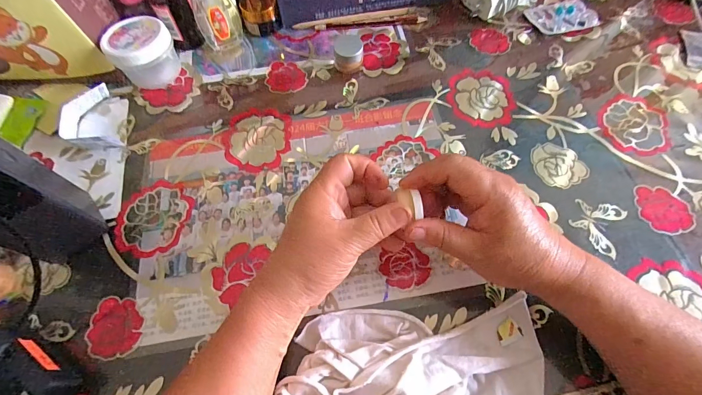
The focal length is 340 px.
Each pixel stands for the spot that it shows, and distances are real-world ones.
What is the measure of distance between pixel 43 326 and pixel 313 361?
231mm

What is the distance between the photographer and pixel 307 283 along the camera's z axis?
0.222 meters

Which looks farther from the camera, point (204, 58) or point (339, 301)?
point (204, 58)

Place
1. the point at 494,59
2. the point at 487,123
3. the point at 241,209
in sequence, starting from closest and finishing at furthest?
the point at 241,209
the point at 487,123
the point at 494,59

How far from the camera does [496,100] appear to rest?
14.73 inches

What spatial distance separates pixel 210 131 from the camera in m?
0.368

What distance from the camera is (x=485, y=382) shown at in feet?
0.834

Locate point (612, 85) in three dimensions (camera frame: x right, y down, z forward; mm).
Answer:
(291, -125, 382)

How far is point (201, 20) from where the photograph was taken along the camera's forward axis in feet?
1.262

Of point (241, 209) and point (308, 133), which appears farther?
point (308, 133)

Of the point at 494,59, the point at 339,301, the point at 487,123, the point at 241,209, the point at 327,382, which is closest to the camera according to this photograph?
the point at 327,382

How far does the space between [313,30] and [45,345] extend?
1.353 feet

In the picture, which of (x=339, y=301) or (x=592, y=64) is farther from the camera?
(x=592, y=64)

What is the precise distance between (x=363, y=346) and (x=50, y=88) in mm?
448

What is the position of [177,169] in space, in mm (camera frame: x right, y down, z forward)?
(-175, -28, 345)

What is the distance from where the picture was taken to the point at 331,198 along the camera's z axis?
0.782ft

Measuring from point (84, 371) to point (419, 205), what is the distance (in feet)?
0.944

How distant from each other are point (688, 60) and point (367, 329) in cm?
47.0

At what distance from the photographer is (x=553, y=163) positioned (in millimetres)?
340

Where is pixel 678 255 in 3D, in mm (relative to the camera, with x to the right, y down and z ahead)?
(284, 50, 297)

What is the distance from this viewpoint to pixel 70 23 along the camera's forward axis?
335 mm

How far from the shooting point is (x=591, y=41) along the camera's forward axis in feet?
1.351

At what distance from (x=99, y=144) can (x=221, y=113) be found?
12.6 centimetres
